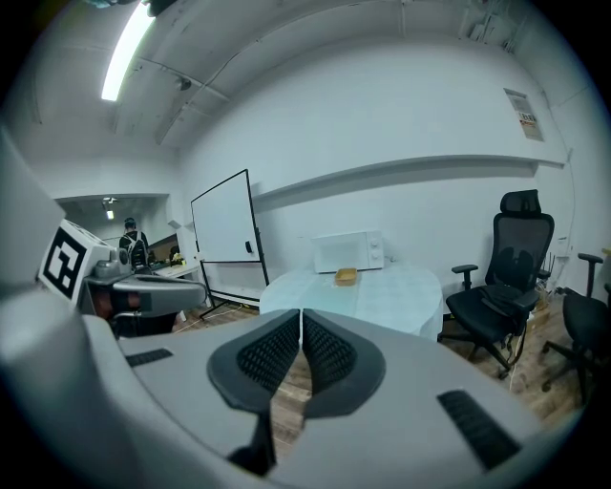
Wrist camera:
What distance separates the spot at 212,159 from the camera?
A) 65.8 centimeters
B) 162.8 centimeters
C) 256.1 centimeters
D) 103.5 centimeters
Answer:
B) 162.8 centimeters
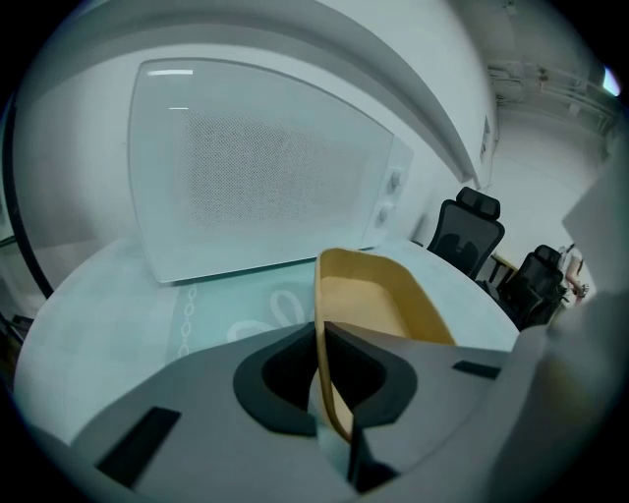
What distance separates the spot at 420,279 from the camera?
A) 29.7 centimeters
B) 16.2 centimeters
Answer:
A) 29.7 centimeters
